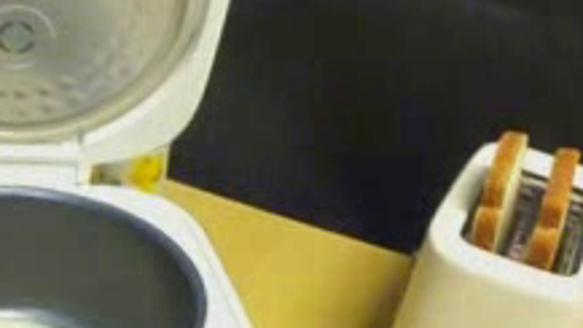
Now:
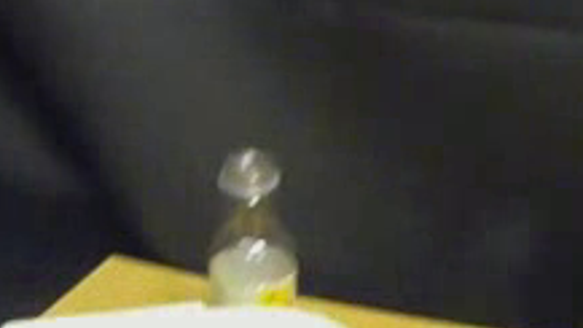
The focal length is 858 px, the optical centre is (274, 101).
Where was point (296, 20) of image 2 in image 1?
out of view
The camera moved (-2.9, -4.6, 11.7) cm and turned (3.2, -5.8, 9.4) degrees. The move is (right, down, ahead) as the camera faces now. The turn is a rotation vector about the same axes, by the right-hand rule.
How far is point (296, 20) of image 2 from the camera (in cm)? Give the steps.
In image 1: out of view, so can't triangulate
Estimated depth: about 70.2 cm
